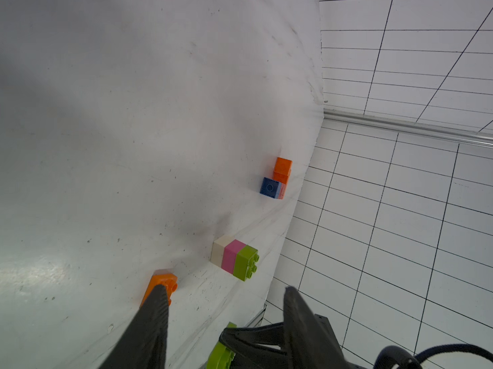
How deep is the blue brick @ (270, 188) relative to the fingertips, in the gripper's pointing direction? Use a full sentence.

The blue brick @ (270, 188) lies ahead of the gripper tips, along the gripper axis, by 323 millimetres.

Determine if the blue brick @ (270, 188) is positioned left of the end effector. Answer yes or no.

no

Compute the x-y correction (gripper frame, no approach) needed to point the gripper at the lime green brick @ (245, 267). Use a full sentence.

The gripper should go 23 millimetres to the right and 161 millimetres down.

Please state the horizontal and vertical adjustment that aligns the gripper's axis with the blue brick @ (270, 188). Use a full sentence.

It's 83 millimetres to the right and 148 millimetres down in the gripper's frame.

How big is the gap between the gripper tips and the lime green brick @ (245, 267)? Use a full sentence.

The lime green brick @ (245, 267) is located 224 millimetres from the end effector's fingertips.

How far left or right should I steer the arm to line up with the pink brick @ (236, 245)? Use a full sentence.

The lateral move that lines the hand up with the pink brick @ (236, 245) is 12 millimetres to the right.

